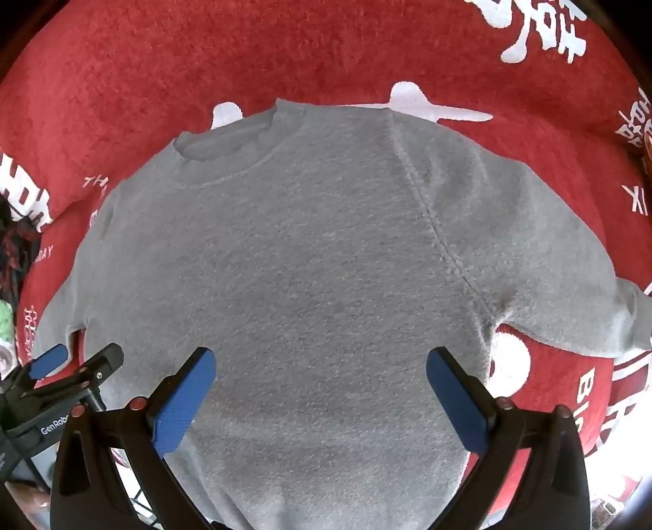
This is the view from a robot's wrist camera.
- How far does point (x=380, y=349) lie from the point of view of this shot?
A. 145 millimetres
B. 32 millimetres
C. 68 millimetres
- A. 145 millimetres
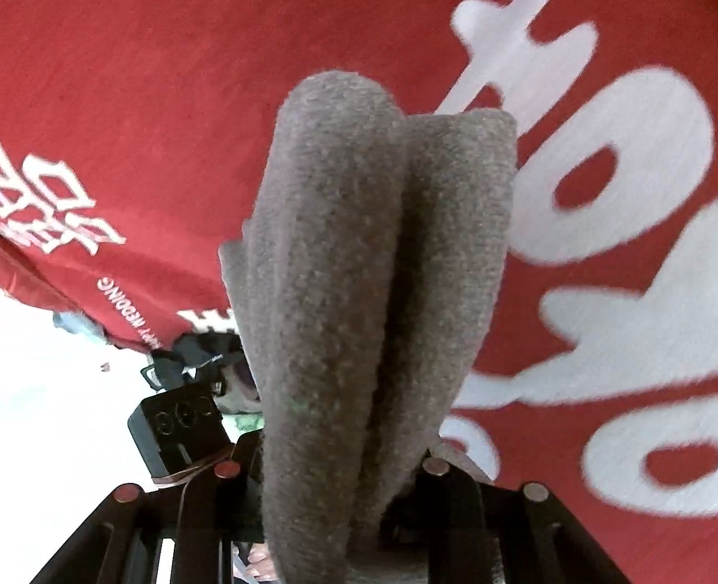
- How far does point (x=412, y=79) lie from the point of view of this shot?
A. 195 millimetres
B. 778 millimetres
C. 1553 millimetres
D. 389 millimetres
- A. 195 millimetres
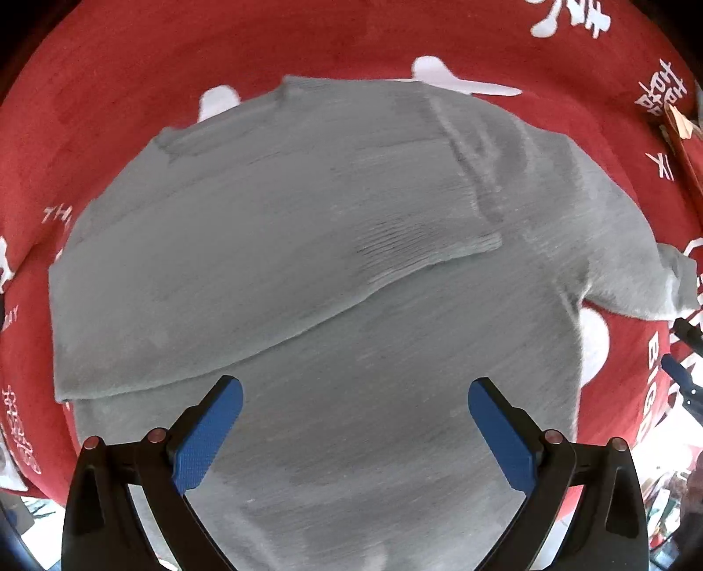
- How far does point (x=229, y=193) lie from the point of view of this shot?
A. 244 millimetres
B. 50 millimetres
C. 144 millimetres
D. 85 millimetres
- C. 144 millimetres
